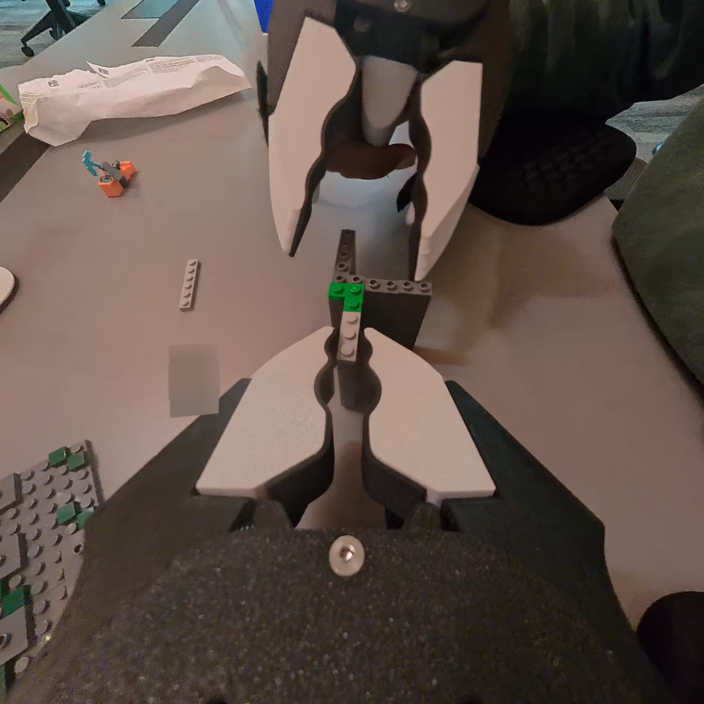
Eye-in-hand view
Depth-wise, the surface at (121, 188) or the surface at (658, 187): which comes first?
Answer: The surface at (658, 187).
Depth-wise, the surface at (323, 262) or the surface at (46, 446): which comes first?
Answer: The surface at (46, 446).
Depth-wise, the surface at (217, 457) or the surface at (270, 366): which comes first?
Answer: The surface at (217, 457).
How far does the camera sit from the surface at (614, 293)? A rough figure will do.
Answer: 21 cm.
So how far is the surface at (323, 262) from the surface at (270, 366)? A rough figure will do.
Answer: 16 cm.
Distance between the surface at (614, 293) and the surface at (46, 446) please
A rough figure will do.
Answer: 38 cm.
